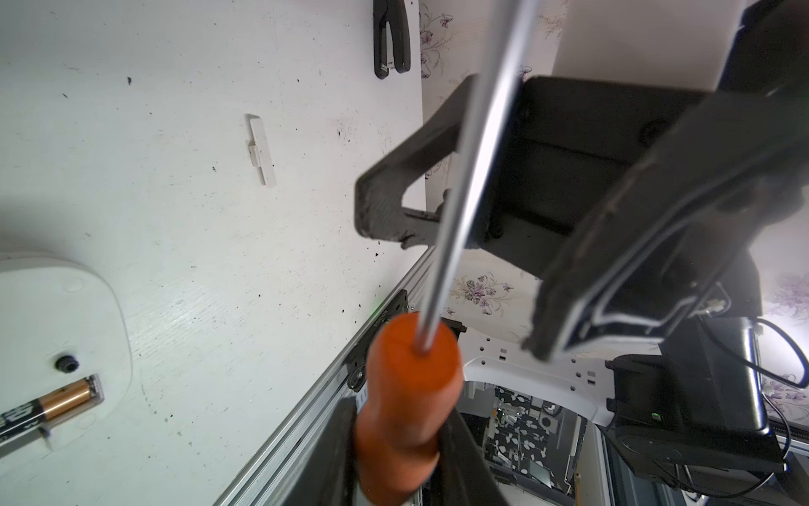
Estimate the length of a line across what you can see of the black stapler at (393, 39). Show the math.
Actual size ≈ 5.2 cm
Edges: (373, 39), (409, 39)
Apparent size = 409 − 373 = 36 px
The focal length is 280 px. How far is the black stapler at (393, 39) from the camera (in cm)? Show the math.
Distance = focal length × actual size ÷ apparent size = 280 × 5.2 ÷ 36 = 40.4 cm
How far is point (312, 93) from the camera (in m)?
0.31
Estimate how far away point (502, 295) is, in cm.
75.3
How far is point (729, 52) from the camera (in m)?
0.08
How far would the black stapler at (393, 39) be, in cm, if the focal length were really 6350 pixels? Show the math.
Distance = focal length × actual size ÷ apparent size = 6350 × 5.2 ÷ 36 = 917.2 cm
